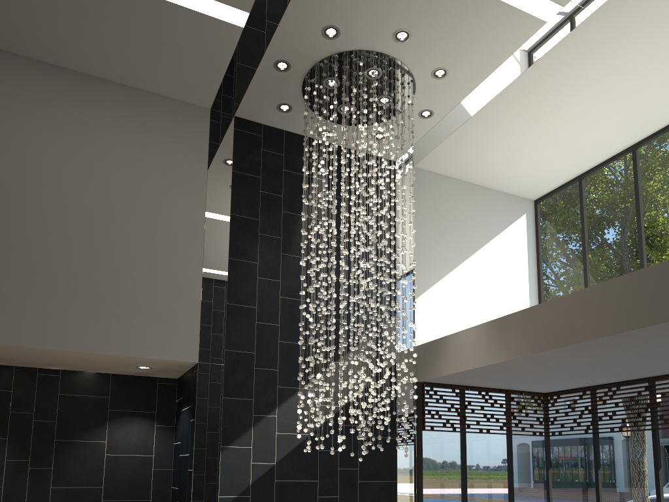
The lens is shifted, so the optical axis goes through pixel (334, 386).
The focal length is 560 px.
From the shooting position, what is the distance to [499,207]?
8714 millimetres

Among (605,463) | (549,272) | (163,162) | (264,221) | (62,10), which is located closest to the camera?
(62,10)

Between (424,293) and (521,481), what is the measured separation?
3.06 m

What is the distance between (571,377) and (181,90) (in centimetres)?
583

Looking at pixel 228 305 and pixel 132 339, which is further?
pixel 228 305

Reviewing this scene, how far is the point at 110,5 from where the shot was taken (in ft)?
17.5

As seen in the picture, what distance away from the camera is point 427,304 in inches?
310

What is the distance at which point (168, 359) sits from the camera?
20.5ft

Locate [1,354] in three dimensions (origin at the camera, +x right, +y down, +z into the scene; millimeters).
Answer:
(-3585, -342, 6067)

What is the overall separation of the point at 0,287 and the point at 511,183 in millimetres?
6995

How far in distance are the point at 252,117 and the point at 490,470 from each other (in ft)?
18.6

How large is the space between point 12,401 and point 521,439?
6807mm

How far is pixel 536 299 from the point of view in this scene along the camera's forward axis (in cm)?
881

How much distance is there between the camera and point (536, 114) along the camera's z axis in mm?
6876

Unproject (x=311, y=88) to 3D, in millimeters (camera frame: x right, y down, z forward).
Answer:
(-266, -3409, 6451)

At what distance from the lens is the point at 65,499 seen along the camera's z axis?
6786 mm

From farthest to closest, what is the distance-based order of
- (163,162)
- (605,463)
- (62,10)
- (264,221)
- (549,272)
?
(549,272) → (605,463) → (264,221) → (163,162) → (62,10)

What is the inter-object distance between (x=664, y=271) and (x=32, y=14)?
6.24 meters

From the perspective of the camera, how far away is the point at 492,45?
577 centimetres

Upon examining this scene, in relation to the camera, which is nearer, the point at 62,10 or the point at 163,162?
the point at 62,10

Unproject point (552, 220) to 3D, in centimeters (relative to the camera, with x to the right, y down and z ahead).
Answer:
(337, -256, 871)

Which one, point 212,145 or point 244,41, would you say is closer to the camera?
point 244,41

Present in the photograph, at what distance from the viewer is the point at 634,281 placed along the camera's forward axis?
4.74 meters
